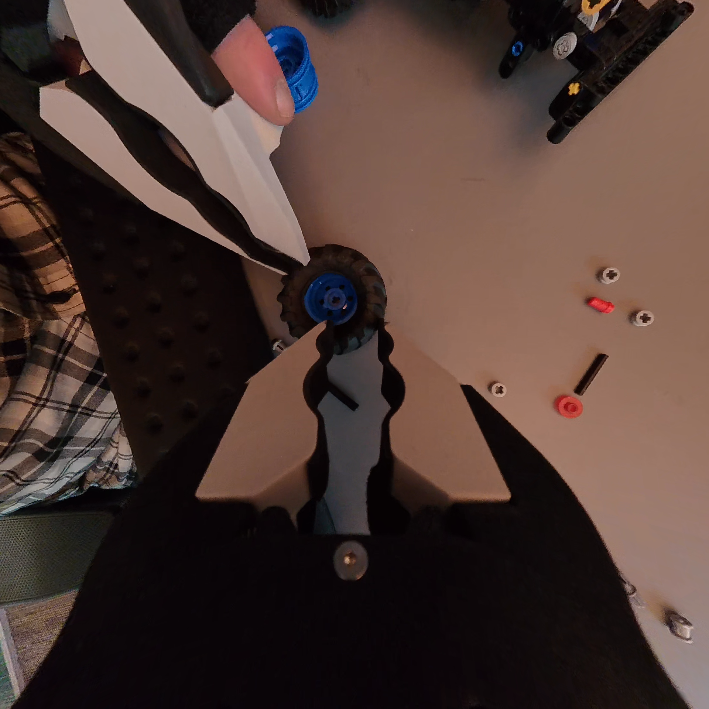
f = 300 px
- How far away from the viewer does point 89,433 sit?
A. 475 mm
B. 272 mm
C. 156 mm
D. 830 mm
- B
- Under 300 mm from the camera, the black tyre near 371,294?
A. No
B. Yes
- B
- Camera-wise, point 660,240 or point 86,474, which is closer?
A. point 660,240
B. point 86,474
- A
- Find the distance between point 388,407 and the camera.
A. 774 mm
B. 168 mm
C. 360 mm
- B
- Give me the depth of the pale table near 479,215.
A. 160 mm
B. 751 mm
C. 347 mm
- A
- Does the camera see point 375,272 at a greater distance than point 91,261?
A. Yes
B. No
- B
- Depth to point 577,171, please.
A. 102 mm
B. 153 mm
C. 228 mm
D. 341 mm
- B
